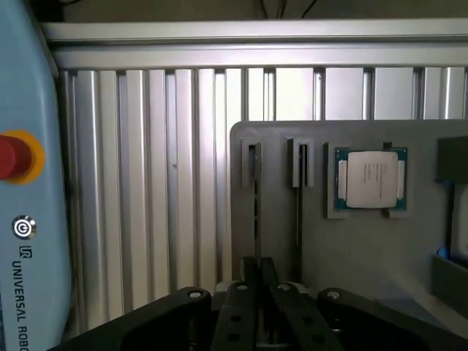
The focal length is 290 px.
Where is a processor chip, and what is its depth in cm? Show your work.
Position in the image: (371, 177)
Edge pixels: (336, 178), (405, 178)
Apparent size = 405 - 336 = 69 px
True size ~ 5.2 cm
Depth = focal length * true size / apparent size = 290 * 5.2 / 69 = 21.9 cm
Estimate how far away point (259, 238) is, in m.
0.224
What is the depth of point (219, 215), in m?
0.239
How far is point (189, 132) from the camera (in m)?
0.236
